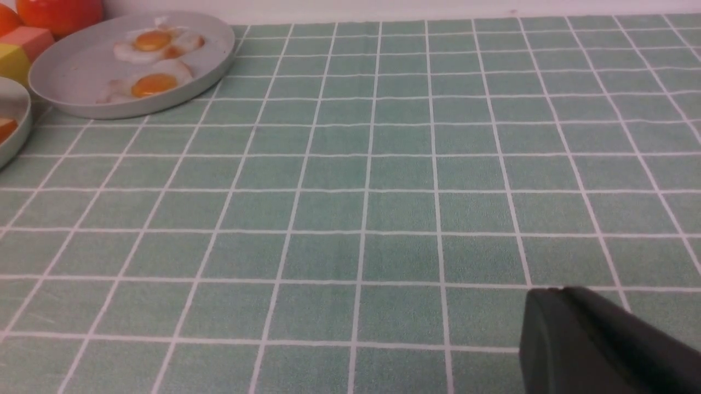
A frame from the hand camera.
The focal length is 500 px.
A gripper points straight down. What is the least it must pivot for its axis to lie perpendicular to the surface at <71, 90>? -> 7°
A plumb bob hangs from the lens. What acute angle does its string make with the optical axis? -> 47°
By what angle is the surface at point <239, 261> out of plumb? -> 90°
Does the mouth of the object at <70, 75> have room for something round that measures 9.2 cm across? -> yep
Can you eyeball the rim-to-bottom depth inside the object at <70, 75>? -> 1.4 cm
